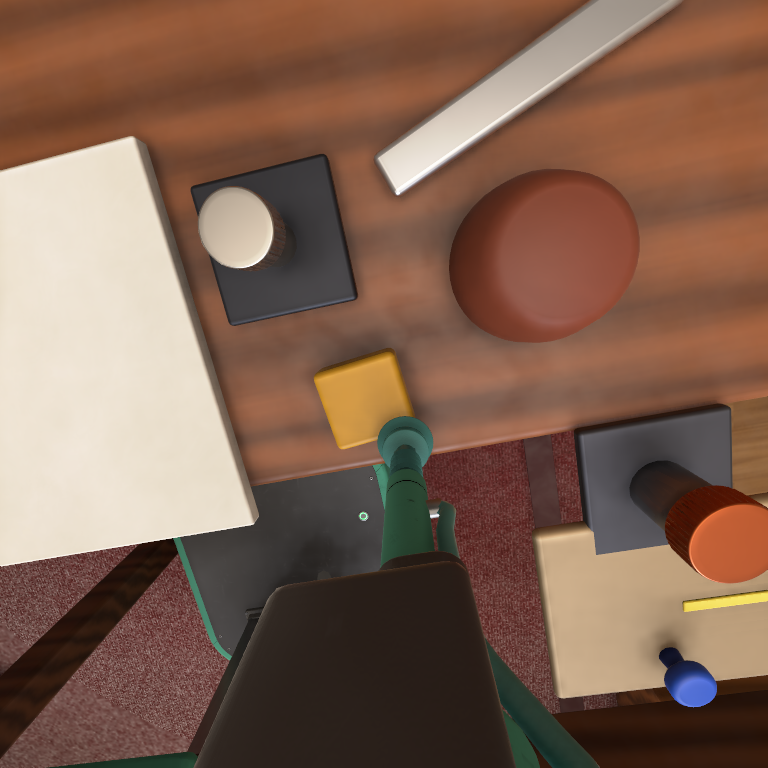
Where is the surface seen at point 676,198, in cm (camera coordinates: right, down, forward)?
(16.2, -10.3, 21.5)

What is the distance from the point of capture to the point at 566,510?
104.3cm

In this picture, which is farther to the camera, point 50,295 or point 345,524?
point 345,524

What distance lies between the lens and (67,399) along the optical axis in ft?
0.805

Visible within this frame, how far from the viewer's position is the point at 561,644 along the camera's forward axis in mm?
272

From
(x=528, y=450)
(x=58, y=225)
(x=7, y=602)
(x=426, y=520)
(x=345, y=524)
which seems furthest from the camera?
(x=7, y=602)

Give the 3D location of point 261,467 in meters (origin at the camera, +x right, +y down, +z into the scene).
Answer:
(-0.083, 0.057, 0.263)

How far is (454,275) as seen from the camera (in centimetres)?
21.5

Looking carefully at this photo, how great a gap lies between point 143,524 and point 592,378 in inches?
12.15

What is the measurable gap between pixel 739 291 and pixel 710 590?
19.3cm

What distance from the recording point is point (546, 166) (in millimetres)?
215

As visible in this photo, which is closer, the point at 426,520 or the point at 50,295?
the point at 426,520

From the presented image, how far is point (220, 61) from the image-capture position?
0.691 ft

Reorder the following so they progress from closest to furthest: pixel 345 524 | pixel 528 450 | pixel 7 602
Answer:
pixel 345 524 → pixel 528 450 → pixel 7 602

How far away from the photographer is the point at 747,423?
997 mm

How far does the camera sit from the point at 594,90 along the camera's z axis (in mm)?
206

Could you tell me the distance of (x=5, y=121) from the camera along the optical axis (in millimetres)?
222

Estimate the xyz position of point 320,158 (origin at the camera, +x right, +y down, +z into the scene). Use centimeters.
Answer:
(-3.4, -12.2, 21.0)

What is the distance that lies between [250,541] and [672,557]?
0.788 meters

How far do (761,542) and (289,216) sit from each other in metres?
0.290

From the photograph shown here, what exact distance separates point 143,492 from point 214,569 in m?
0.723

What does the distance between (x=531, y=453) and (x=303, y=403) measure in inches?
34.76
